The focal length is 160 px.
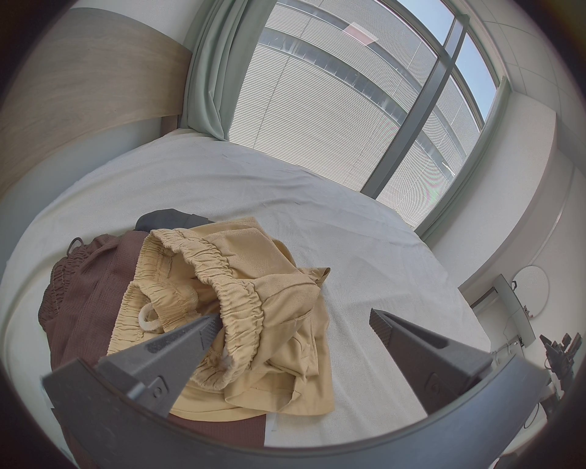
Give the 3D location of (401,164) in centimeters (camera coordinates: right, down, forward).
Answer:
(98.0, -63.7, 117.7)

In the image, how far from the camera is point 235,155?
69.8 centimetres

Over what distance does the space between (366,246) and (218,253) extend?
1.725ft

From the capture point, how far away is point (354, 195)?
1091mm

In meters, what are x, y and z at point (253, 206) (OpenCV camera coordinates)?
(-0.106, -0.078, 0.421)

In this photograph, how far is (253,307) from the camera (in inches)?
3.95

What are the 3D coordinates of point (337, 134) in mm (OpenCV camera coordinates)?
(346, -765, 1058)

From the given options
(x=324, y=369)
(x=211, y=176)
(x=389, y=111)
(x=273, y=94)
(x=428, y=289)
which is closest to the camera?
(x=324, y=369)

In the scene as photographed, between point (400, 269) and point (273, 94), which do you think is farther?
point (273, 94)

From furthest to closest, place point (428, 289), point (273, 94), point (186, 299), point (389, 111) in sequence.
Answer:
point (389, 111) → point (273, 94) → point (428, 289) → point (186, 299)

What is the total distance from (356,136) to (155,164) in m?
1.31

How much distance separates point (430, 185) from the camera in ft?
4.41

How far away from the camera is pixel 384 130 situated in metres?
1.07

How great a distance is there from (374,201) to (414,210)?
0.75m

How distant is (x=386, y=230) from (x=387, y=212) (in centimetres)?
46.0

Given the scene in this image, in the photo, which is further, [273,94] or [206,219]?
[273,94]

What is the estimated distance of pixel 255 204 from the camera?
43.3 centimetres

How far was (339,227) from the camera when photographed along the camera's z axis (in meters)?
0.56

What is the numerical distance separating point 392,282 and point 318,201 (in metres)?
0.42

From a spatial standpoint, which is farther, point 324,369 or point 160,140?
point 160,140

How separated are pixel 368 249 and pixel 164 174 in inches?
27.09

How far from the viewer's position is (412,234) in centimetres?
105.9

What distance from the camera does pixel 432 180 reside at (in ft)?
4.29
